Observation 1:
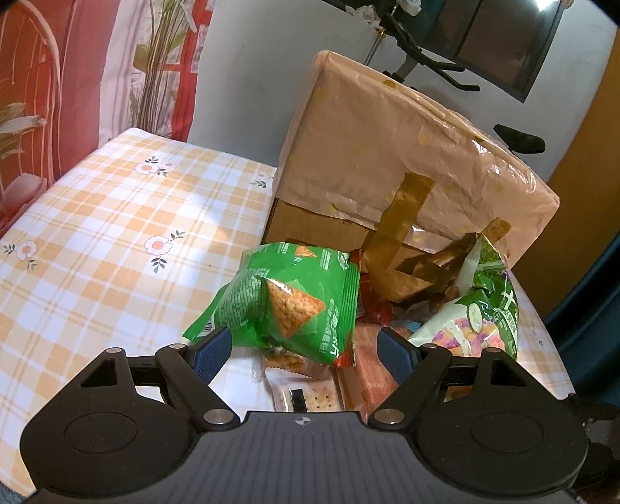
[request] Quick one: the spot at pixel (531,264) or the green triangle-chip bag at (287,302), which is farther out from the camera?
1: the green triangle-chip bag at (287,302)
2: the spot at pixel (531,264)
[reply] 2
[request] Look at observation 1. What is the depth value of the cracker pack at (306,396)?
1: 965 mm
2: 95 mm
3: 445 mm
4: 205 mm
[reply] 4
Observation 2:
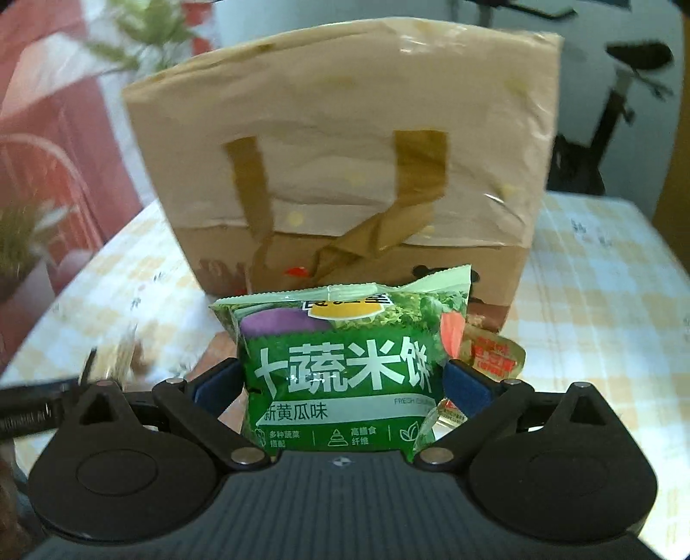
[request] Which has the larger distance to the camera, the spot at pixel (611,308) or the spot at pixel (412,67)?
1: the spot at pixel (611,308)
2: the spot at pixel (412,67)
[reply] 1
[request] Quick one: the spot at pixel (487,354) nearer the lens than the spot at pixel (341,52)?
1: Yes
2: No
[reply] 2
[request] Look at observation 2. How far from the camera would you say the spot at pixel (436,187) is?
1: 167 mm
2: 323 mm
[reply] 1
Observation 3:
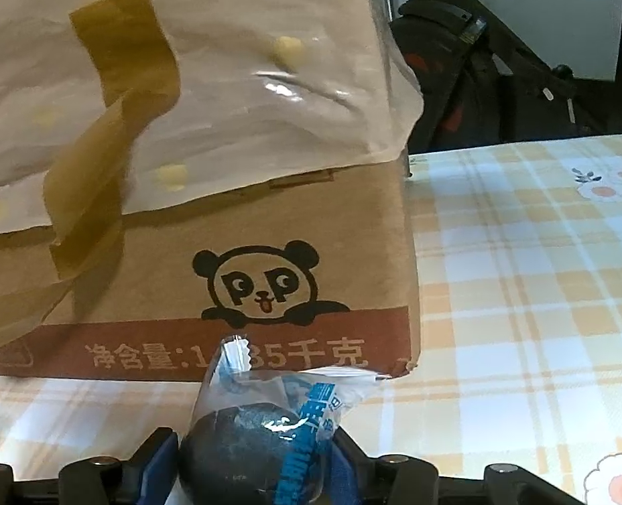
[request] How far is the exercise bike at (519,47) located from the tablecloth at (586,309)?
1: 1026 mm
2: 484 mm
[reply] 1
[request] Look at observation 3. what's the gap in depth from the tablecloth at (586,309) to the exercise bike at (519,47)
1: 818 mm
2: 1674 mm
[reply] 1
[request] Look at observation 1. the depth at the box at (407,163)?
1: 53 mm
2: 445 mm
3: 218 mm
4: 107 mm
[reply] 3
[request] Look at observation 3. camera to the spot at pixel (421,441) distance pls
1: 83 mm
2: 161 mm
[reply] 2
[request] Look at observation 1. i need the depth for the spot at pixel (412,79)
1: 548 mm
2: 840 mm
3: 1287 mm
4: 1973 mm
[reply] 3
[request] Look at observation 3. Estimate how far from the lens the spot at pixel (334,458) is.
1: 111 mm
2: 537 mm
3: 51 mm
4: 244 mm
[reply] 1
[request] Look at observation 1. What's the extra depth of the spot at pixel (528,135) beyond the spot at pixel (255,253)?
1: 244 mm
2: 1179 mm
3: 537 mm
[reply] 3
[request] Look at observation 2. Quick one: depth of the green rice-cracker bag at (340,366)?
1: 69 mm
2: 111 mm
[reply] 2
